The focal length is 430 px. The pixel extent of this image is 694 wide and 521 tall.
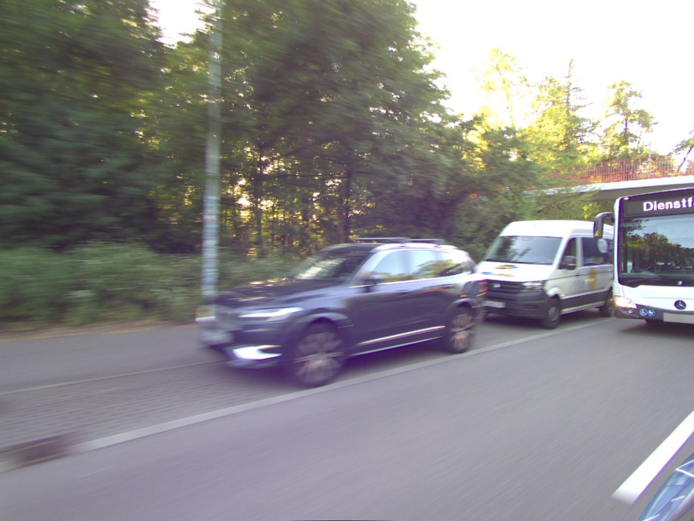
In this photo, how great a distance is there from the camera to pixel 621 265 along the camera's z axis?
31.5ft

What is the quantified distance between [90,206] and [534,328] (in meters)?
9.56

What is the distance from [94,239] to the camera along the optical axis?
9.08 meters

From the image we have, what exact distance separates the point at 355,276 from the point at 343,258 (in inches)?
20.2

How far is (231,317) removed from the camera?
5134 mm

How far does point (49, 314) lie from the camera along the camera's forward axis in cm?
761

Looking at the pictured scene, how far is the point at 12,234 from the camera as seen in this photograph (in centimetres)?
814

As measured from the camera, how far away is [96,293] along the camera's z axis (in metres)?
7.98

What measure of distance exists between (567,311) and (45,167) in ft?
38.3

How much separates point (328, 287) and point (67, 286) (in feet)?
17.0

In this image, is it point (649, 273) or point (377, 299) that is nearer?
point (377, 299)

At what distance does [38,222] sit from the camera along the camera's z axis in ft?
26.9

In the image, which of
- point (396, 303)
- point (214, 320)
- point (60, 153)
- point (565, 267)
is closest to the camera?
point (214, 320)

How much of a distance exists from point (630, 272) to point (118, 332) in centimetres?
1033

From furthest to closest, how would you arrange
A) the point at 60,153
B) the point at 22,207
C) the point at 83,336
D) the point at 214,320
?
the point at 60,153, the point at 22,207, the point at 83,336, the point at 214,320

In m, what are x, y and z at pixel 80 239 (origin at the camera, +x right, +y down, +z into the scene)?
(-5.94, -0.46, 9.52)

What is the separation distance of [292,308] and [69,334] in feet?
14.7

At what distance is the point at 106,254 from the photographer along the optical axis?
8.11 metres

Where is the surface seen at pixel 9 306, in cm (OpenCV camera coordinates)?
(-571, 75, 725)

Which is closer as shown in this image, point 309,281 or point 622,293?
point 309,281

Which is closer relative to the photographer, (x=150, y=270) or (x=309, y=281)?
(x=309, y=281)

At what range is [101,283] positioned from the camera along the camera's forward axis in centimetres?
789

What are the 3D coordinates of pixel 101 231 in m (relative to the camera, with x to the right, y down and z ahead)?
(-5.25, -0.61, 9.15)
